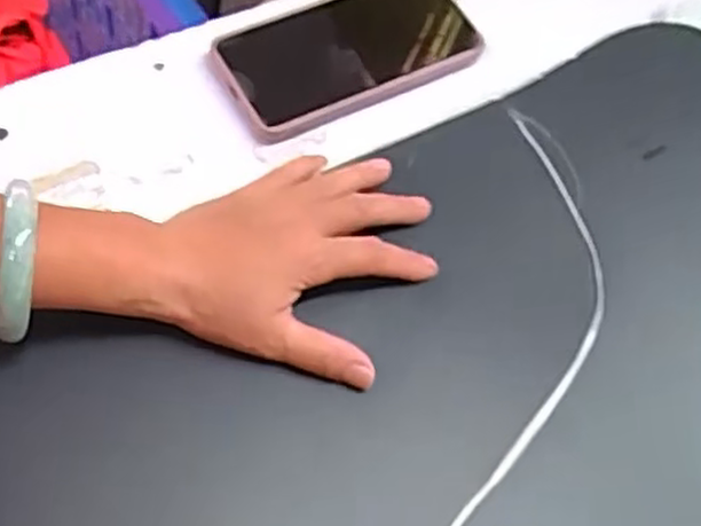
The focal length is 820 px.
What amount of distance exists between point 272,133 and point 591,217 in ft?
0.633

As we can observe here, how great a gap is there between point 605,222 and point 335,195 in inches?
6.56

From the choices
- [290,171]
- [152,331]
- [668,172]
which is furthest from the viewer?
[668,172]

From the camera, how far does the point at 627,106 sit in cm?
52.4

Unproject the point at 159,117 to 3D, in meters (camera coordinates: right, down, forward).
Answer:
(-0.113, -0.084, 0.480)

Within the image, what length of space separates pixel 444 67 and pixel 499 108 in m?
0.045

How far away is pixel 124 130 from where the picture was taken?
1.551 ft

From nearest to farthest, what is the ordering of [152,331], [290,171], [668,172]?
[152,331] → [290,171] → [668,172]

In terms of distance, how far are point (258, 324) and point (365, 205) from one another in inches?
3.85

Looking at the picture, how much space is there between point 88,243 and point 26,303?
0.042 metres

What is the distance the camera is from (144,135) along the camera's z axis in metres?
0.472

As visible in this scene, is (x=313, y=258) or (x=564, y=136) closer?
(x=313, y=258)

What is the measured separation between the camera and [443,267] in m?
0.461

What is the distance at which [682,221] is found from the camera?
1.637 ft

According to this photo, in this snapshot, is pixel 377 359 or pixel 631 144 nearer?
pixel 377 359

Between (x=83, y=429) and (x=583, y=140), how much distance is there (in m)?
0.335

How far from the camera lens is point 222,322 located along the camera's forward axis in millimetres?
397

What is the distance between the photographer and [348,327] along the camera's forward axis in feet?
1.443

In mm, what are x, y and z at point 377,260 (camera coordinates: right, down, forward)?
(12, 0, 431)

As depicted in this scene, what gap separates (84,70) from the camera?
0.490m

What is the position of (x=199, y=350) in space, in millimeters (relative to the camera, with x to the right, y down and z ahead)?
(-78, 45, 413)

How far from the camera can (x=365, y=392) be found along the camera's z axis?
421 mm
